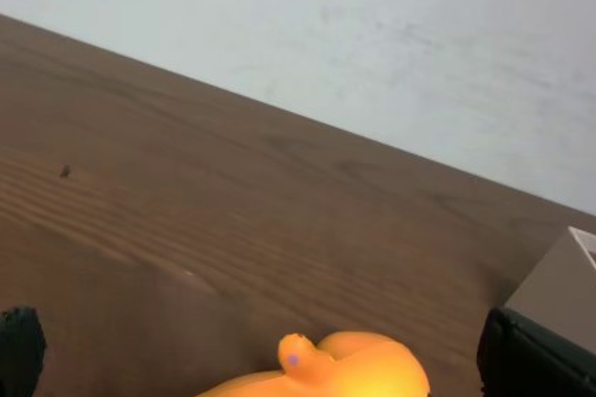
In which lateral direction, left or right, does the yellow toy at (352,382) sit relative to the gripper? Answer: Hmm, right.
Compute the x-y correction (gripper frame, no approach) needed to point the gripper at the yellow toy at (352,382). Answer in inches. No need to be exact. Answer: Move the gripper 2 in right and 4 in down.
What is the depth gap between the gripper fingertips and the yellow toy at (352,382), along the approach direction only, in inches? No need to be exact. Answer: 3 in forward.
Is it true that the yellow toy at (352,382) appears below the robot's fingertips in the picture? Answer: Yes.
